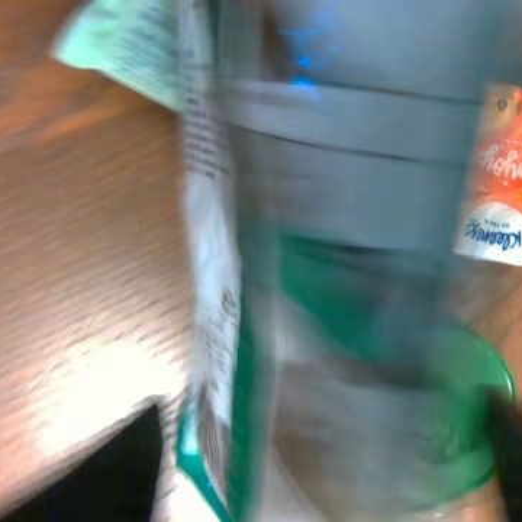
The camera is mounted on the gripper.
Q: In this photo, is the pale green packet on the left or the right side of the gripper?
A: Left
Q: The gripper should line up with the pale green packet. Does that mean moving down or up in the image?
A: Up
